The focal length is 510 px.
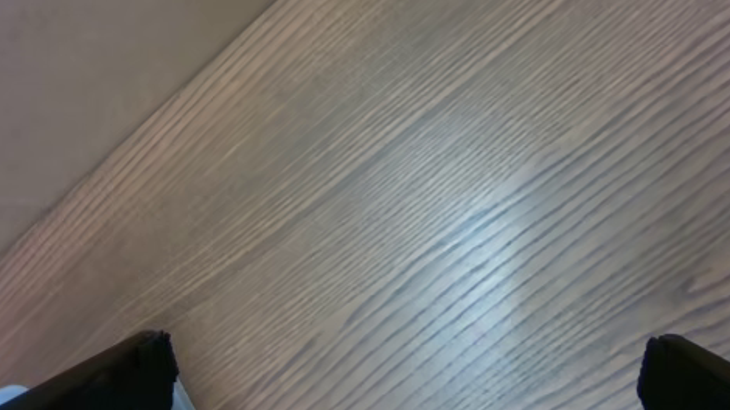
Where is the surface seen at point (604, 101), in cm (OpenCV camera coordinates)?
(17.2, -7.4, 34.3)

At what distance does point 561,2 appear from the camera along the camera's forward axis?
0.357m

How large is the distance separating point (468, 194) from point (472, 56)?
10.7 cm

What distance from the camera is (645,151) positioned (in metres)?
0.332

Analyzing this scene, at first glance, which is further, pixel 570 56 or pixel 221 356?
pixel 221 356

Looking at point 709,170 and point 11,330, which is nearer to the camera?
point 709,170

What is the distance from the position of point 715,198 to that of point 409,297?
223 mm

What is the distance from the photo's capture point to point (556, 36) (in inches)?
14.06

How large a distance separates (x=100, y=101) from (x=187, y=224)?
12.7 centimetres

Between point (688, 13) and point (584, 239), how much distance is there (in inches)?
6.90

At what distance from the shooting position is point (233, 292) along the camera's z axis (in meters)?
0.441

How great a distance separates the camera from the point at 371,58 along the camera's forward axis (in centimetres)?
40.9

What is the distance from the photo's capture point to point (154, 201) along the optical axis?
0.476 meters

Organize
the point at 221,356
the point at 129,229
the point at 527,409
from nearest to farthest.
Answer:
the point at 527,409 < the point at 221,356 < the point at 129,229

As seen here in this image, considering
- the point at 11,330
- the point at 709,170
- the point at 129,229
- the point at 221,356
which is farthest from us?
the point at 11,330

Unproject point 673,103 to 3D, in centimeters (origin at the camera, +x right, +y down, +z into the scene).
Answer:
(21.3, -7.0, 32.7)

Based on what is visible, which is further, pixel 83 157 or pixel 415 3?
pixel 83 157

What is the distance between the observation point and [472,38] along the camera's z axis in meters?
0.380

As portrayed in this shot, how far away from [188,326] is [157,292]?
4.5cm

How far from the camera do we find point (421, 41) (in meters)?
0.394

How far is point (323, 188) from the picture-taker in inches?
16.43

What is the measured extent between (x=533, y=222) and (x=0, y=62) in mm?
395

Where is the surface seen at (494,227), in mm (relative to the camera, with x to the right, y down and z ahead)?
(96, 16, 366)
